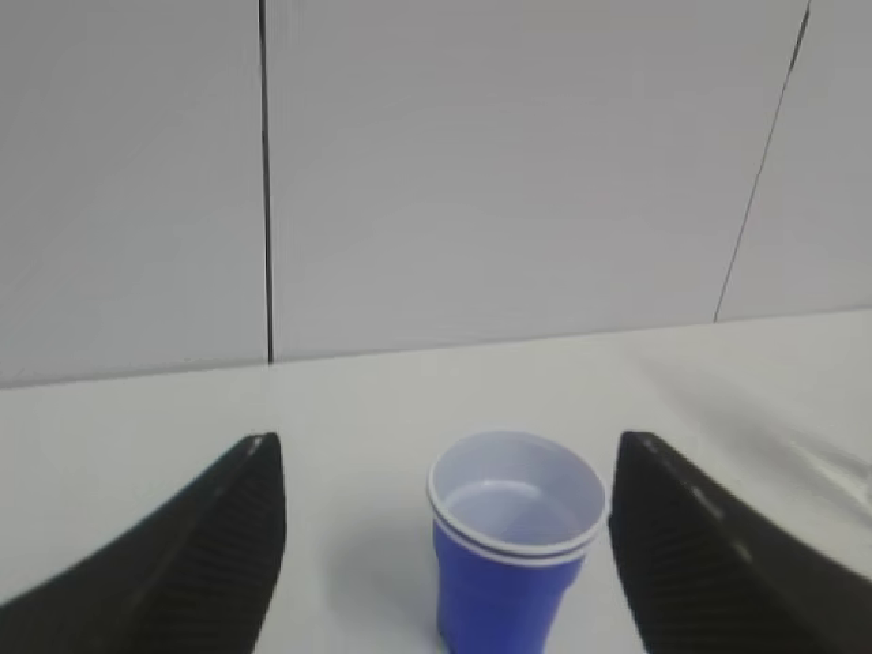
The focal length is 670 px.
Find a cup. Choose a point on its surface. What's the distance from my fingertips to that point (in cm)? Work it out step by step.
Where the fingertips would meet: pixel (448, 481), depth ≈ 12.0 cm
Cup: pixel (512, 556), depth ≈ 23.9 cm
Ahead = object depth - fingertip depth = 23.9 - 12.0 = 11.9 cm
Right of the fingertips ≈ 2.5 cm
Down from the fingertips ≈ 5.8 cm
Distance = sqrt(ahead^2 + right^2 + down^2) = sqrt(11.9^2 + 2.5^2 + 5.8^2) = 13.5 cm
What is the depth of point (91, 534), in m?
0.337
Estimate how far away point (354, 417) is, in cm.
44.1
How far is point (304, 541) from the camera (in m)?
0.347
